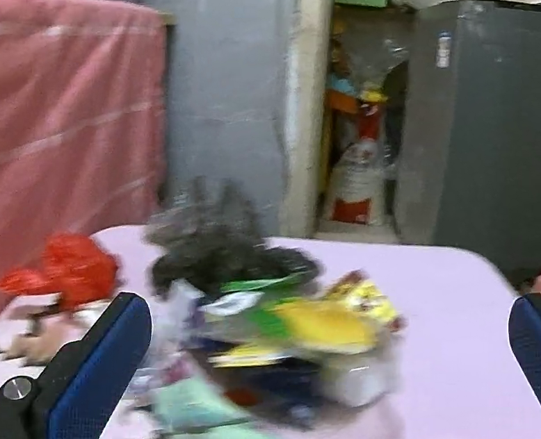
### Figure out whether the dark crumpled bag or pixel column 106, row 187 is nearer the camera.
the dark crumpled bag

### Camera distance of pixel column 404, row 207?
around 1432 mm

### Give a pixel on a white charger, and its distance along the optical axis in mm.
I don't see the white charger anywhere in the frame.

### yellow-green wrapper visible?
yes

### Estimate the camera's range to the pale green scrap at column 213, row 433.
around 193 mm

